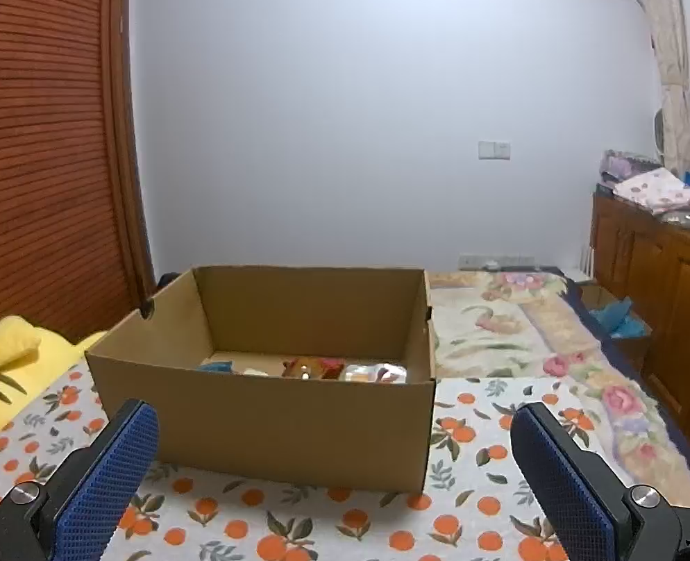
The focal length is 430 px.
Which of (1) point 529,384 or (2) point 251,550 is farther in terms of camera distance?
(1) point 529,384

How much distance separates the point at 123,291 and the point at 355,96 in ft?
4.666

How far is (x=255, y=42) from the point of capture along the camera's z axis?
6.336 ft

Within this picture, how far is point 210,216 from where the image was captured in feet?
7.517

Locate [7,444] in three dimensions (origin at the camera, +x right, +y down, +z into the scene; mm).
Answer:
(-394, 193, 357)

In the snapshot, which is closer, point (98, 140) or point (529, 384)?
point (529, 384)

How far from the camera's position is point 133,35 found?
1945 millimetres

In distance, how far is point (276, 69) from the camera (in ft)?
6.482

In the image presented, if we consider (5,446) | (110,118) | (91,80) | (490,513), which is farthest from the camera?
(110,118)

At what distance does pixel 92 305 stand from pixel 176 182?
1290mm

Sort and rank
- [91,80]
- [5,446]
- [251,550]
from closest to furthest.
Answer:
[251,550]
[5,446]
[91,80]

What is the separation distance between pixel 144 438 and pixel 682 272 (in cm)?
174.9

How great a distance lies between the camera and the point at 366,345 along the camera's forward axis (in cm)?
54.0

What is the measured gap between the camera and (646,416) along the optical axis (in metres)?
0.733

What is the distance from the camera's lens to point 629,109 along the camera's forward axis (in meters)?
1.819

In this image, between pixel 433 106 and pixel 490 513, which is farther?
pixel 433 106

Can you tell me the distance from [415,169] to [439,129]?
23.8 cm

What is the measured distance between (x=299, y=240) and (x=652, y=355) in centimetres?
185.0

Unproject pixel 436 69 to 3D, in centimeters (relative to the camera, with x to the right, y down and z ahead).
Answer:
(45.7, -104.4, 190.3)

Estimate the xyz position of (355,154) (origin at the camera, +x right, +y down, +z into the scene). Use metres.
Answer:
(0.056, -0.637, 2.104)

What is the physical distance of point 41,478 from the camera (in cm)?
32.0

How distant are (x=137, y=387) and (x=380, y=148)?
76.41 inches

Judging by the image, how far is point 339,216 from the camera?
7.315 ft
